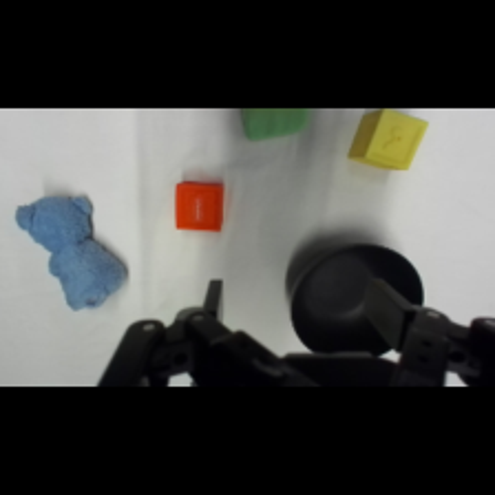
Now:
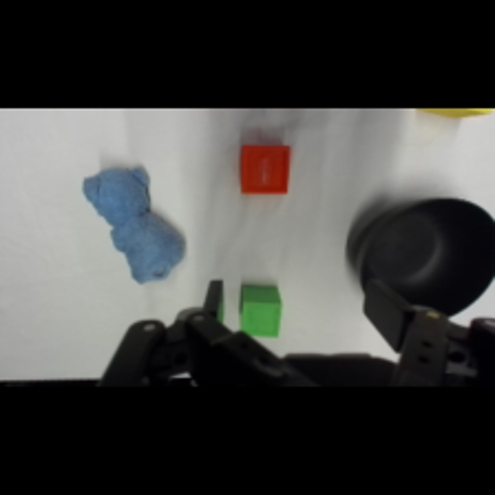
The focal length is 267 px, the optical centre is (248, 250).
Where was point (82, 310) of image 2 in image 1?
[20, 332]
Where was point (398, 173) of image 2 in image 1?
[333, 216]
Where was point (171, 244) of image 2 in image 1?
[107, 272]
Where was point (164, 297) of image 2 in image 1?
[105, 322]
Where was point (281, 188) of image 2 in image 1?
[215, 226]
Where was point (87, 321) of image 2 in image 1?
[24, 343]
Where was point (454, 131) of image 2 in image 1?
[382, 181]
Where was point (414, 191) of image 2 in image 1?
[348, 233]
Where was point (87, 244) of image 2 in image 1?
[27, 266]
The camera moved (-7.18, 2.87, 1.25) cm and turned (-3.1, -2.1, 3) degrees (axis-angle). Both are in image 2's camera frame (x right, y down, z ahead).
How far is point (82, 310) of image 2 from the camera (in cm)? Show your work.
Match in image 1: (20, 332)
Lens distortion: small
Corrected for the turn = (20, 332) rotated by (3.1, 2.1, -3) degrees = (44, 325)
Disparity in x = 44 - 82 = -38 px
Pixels from centre = 44 - 248 = -204 px
Depth = (focal length × move right - pixels from centre × move ahead) / disparity = (267 × (-7.18) - (-204) × 1.25) / (-38) = (-1917.06 - (-255)) / (-38) = -1662.06 / (-38) = 43.7 cm
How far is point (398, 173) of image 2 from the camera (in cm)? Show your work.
Match in image 1: (333, 216)
Lens distortion: small
Corrected for the turn = (333, 216) rotated by (3.1, 2.1, -3) degrees = (342, 196)
Disparity in x = 342 - 398 = -56 px
Pixels from centre = 342 - 248 = 94 px
Depth = (focal length × move right - pixels from centre × move ahead) / disparity = (267 × (-7.18) - 94 × 1.25) / (-56) = (-1917.06 - 117.5) / (-56) = -2034.56 / (-56) = 36.3 cm
